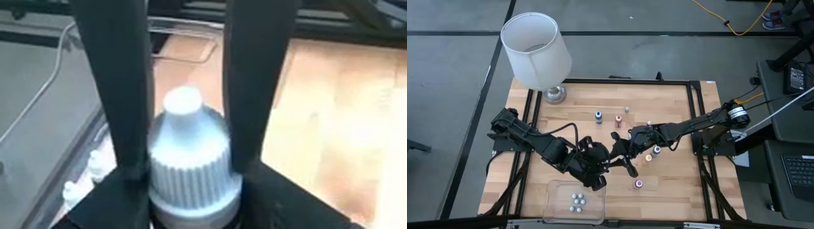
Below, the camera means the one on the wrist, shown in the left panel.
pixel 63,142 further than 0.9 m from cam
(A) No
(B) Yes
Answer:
(A) No
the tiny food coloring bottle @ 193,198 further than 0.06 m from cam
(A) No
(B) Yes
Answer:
(B) Yes
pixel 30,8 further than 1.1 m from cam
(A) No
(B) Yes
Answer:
(A) No
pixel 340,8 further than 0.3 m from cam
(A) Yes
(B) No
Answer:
(A) Yes
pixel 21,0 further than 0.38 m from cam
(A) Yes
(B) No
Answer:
(A) Yes
